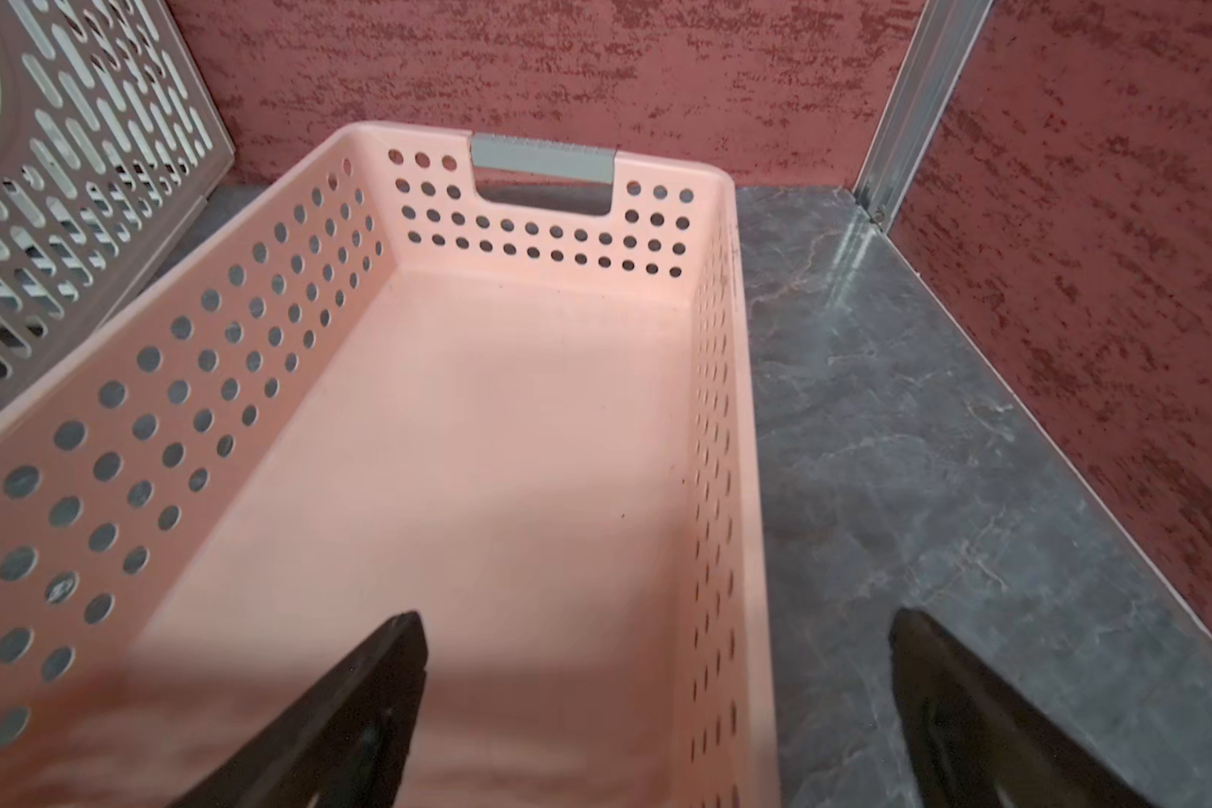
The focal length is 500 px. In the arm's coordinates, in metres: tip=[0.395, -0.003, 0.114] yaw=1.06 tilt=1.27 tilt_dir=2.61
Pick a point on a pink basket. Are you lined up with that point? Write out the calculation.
Pink basket: at (423, 398)
Spot straight below the gripper: (630, 757)
Error right in the picture ≈ -0.109 m
Error up in the picture ≈ 0.134 m
Picture right, in the arm's axes = (cos(yaw), sin(yaw)) = (cos(1.06), sin(1.06)) = (0.489, 0.872)
Picture up, in the arm's axes = (-sin(yaw), cos(yaw)) = (-0.872, 0.489)
Move = error right × picture right + error up × picture up = -0.109 × (0.489, 0.872) + 0.134 × (-0.872, 0.489) = (-0.170, -0.030) m
Goal = tip + move = (0.395, -0.003) + (-0.170, -0.030) = (0.225, -0.033) m
Distance to move = √((-0.170)² + (-0.030)²) = 0.173 m
Lined up (within 0.02 m)? 0.173 ≥ 0.02, so no
